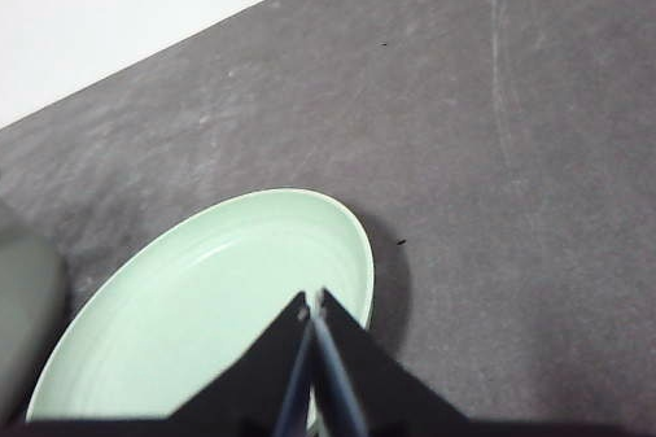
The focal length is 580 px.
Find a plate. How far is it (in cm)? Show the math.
Location: (195, 297)
Endpoints: (39, 378), (364, 232)
Apparent span = √((364 - 39)² + (378 - 232)²) = 356 px
Real span ≈ 19.5 cm
Distance from the camera = focal length · real span / apparent span = 580 · 19.5 / 356 = 31.8 cm
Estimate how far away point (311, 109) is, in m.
0.474
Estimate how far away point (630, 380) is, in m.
0.206
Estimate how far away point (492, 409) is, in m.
0.222
